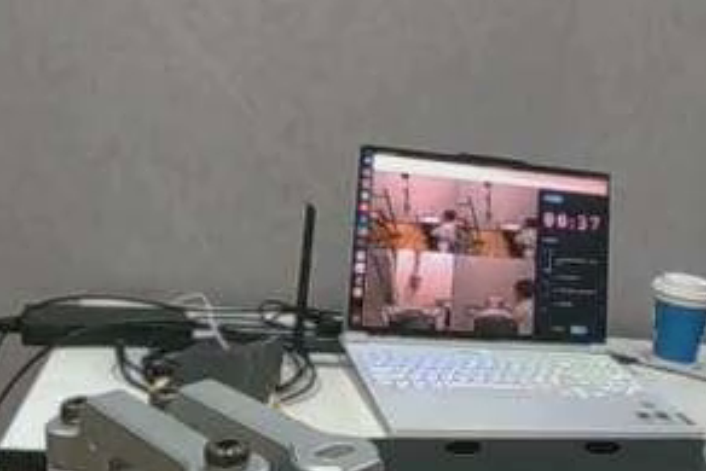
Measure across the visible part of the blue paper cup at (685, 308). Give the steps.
Real span ≈ 12.1 cm
Edges: (685, 274), (685, 363)
Span in pixels = 363 - 274 = 89 px
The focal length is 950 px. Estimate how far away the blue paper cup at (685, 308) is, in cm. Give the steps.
Depth = focal length * real span / span in pixels = 950 * 12.1 / 89 = 129.2 cm
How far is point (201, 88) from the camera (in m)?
1.30
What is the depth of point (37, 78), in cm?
124.8
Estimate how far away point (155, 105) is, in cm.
128.6
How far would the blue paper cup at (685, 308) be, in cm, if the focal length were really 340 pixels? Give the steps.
Depth = focal length * real span / span in pixels = 340 * 12.1 / 89 = 46.2 cm
